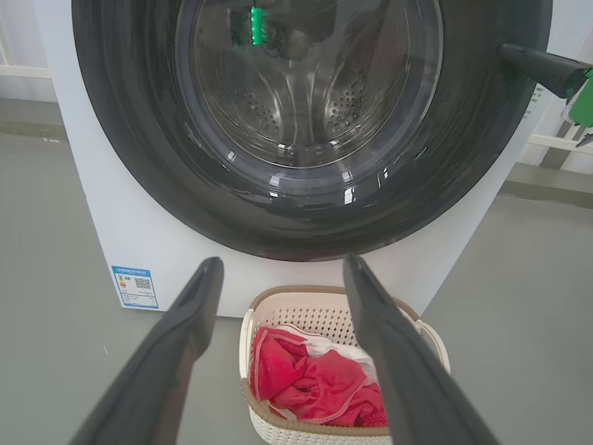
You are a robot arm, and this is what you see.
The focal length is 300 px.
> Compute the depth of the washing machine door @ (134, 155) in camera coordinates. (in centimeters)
36.9 centimeters.
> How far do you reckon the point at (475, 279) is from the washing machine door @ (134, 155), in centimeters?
89.3 centimeters.
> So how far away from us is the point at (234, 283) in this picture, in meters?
0.542 meters.
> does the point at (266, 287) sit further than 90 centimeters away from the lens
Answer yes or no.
No.
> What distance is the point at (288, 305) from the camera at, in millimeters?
543 millimeters.
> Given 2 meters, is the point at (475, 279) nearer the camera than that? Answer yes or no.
Yes.
